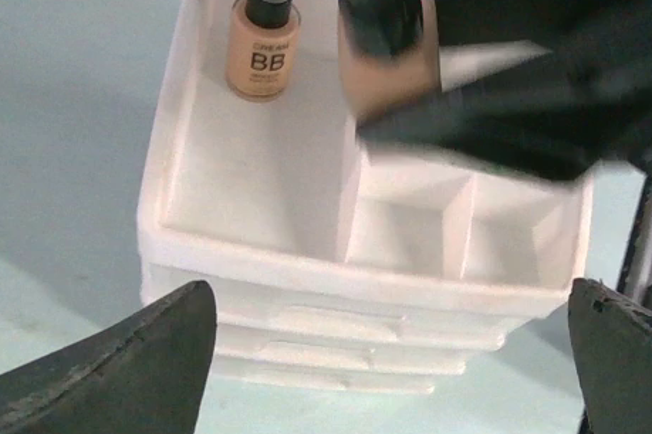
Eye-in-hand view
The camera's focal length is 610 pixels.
the beige bottle at (263, 33) left-right offset relative to the gripper: left by 6.8 cm
sensor-to-beige bottle at (263, 33) distance: 31.6 cm
forward reach from the jaw tips to the white organizer at (379, 258): 11.4 cm
the white organizer at (379, 258) sideways correction: left by 0.8 cm
